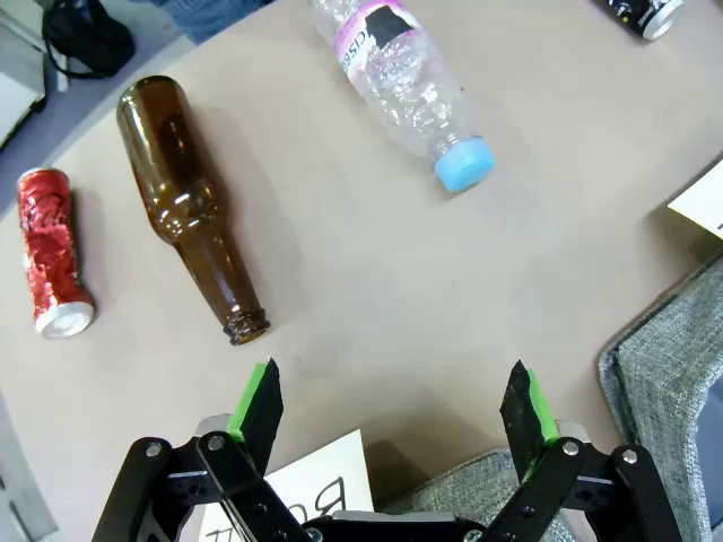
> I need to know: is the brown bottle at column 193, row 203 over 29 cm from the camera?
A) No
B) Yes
A) No
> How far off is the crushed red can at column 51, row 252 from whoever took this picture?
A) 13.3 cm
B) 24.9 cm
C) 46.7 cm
B) 24.9 cm
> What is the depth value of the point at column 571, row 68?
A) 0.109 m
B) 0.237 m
B) 0.237 m
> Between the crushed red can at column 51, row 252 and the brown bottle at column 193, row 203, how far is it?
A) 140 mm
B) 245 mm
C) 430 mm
A) 140 mm
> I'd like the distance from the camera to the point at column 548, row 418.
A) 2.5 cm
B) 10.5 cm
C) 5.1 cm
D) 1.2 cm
B) 10.5 cm
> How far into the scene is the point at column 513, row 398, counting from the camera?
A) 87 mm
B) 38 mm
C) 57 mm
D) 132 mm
D) 132 mm
